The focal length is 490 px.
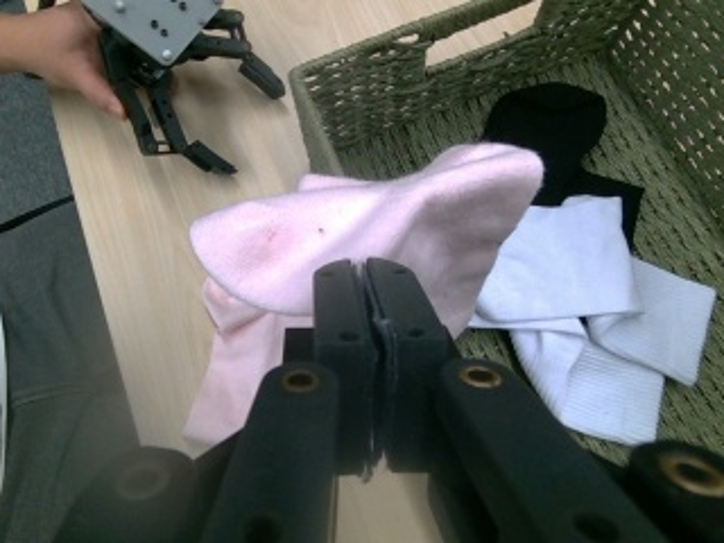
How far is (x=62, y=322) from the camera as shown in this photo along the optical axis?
452 mm

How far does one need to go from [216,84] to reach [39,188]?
1.016 m

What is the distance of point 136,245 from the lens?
387 millimetres

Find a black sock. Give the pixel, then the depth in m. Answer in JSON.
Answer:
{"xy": [553, 116], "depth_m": 0.381}

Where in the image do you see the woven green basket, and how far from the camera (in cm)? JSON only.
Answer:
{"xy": [707, 78], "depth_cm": 34.1}

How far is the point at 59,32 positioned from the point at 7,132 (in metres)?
1.137

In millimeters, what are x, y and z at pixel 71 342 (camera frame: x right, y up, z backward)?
(-285, -70, -454)

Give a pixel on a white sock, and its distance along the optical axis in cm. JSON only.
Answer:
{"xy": [589, 299], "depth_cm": 32.9}

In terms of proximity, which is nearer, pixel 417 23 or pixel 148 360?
pixel 417 23

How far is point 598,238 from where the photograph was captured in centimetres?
34.3

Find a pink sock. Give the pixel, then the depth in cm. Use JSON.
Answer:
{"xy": [381, 222], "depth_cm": 12.9}

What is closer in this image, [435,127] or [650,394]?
[650,394]

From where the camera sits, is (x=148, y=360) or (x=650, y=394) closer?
(x=650, y=394)

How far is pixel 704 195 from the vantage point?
1.235ft

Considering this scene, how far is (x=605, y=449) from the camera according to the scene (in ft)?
1.087

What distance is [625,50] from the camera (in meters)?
0.393

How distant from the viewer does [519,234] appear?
0.344m

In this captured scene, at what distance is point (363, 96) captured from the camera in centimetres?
33.4

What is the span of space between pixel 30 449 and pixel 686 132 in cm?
58.9

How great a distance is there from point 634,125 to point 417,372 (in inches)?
15.32

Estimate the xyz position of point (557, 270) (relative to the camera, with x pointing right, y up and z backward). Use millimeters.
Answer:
(127, 1, -336)
